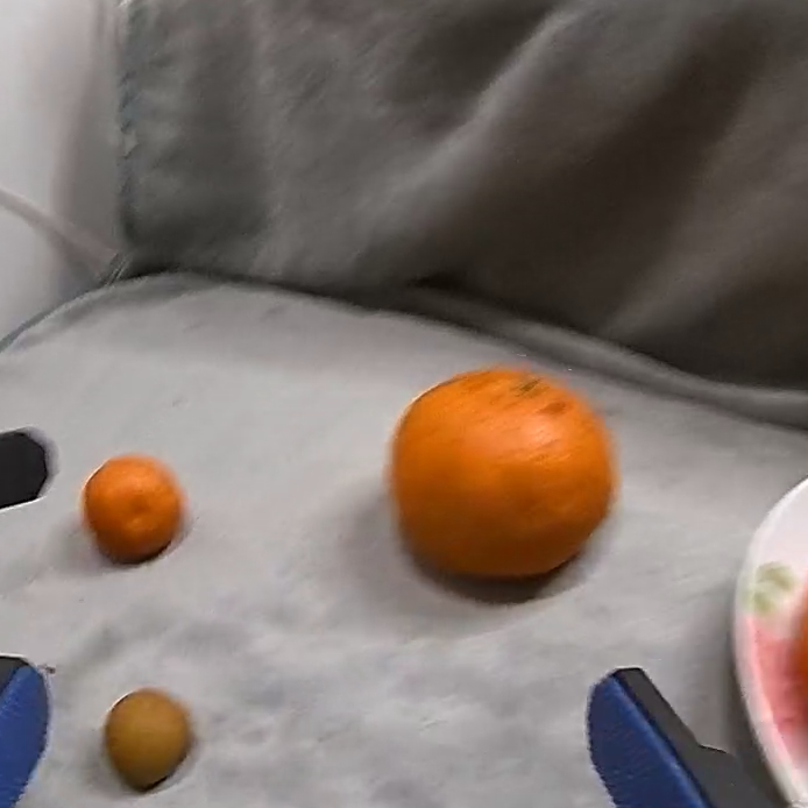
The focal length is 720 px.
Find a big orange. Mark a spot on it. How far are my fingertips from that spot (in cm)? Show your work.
Where the fingertips would meet: at (318, 670), depth: about 12.9 cm
Big orange: at (504, 470), depth: about 19.8 cm
Ahead = object depth - fingertip depth = 19.8 - 12.9 = 6.9 cm
Right of the fingertips: about 5.3 cm
Down from the fingertips: about -3.7 cm
Total distance = sqrt(ahead^2 + right^2 + down^2) = sqrt(6.9^2 + 5.3^2 + (-3.7)^2) = 9.5 cm
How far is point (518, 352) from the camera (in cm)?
32.8
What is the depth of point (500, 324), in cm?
33.8
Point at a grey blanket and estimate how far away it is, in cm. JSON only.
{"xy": [699, 134], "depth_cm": 23.0}
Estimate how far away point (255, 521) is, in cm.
26.5
